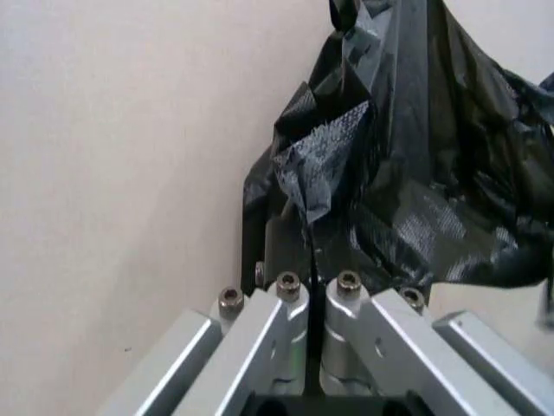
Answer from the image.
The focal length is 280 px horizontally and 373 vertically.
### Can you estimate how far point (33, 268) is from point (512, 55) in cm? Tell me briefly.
Straight-line distance, point (512, 55) to point (33, 268): 57.6 cm.

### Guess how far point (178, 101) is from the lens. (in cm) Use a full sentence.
In this image, the depth of point (178, 101) is roughly 24.0 cm.

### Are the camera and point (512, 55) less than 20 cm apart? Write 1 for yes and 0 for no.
0

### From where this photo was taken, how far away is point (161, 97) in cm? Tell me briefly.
Point (161, 97) is at a depth of 23.4 cm.

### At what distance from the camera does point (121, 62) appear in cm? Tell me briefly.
Point (121, 62) appears at a camera distance of 21.6 cm.

